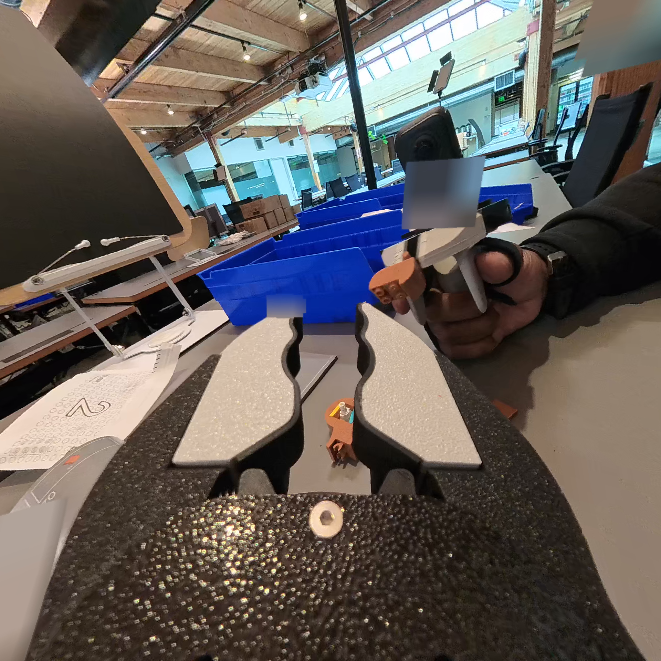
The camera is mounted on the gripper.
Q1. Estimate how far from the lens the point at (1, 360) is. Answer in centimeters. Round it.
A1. 122cm

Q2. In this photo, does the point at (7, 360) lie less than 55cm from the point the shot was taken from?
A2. no

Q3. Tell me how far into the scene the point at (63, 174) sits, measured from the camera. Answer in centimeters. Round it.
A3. 43cm

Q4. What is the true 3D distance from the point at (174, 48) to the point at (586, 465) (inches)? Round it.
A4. 256in

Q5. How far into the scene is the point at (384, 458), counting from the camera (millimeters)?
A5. 69mm

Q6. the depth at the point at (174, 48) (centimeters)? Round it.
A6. 423cm

